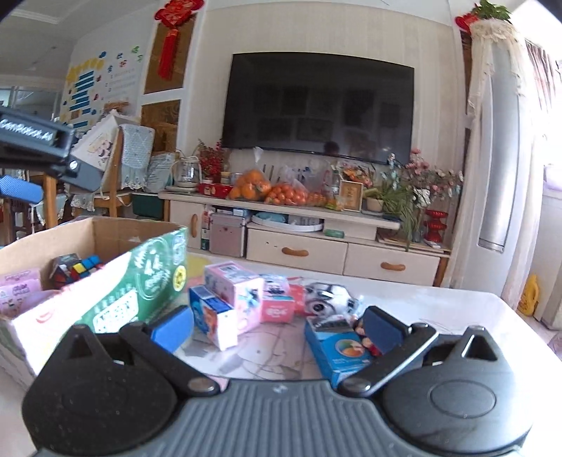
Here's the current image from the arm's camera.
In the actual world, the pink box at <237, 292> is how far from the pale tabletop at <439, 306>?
Approximately 33.2 centimetres

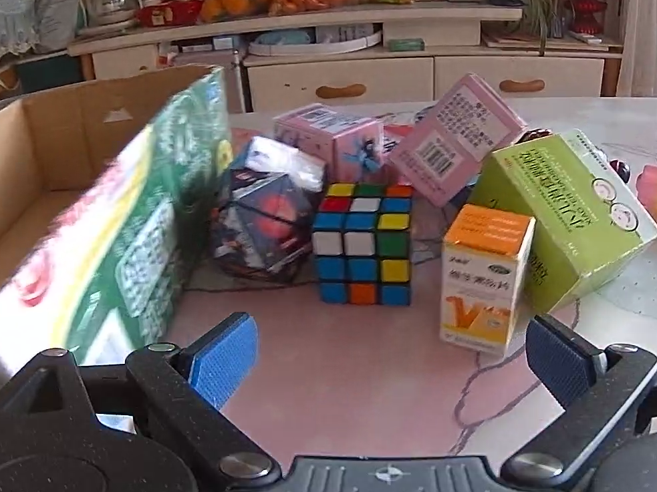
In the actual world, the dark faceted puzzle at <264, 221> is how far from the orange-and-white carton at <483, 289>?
Approximately 11.3 centimetres

